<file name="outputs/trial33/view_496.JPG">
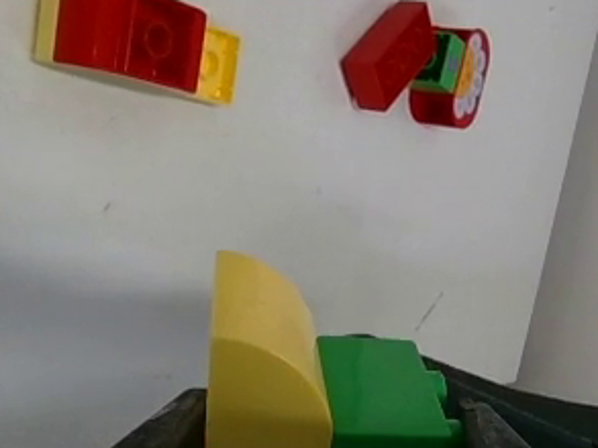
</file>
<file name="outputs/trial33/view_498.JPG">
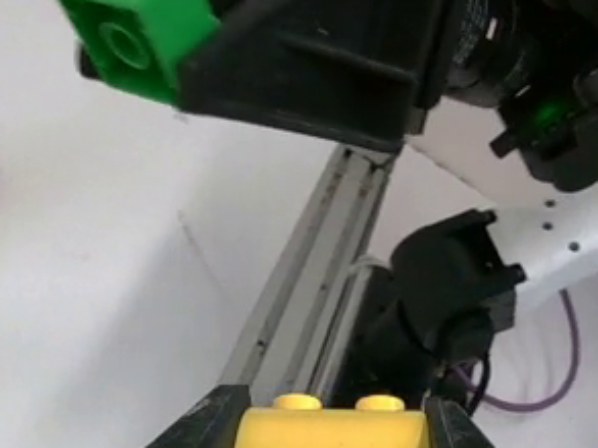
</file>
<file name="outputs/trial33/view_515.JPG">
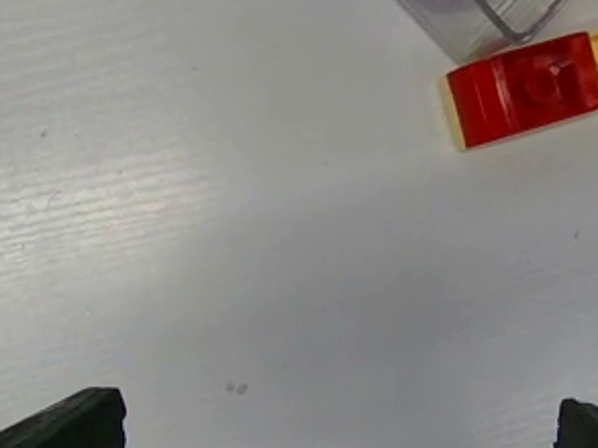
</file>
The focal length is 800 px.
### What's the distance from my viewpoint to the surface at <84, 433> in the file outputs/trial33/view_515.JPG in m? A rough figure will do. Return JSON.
{"answer_m": 0.13}

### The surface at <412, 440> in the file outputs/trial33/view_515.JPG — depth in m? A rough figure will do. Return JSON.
{"answer_m": 0.34}

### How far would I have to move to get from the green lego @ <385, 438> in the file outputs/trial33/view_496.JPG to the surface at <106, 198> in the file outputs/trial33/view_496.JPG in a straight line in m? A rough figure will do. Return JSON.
{"answer_m": 0.24}

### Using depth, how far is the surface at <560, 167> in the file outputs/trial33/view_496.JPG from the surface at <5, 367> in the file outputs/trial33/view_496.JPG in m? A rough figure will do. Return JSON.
{"answer_m": 0.59}

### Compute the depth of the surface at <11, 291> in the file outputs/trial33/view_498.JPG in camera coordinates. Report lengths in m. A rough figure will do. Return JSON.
{"answer_m": 0.51}

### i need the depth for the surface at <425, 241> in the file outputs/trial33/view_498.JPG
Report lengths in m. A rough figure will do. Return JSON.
{"answer_m": 0.53}

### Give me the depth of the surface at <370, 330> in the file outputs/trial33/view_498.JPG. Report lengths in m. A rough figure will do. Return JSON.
{"answer_m": 0.60}

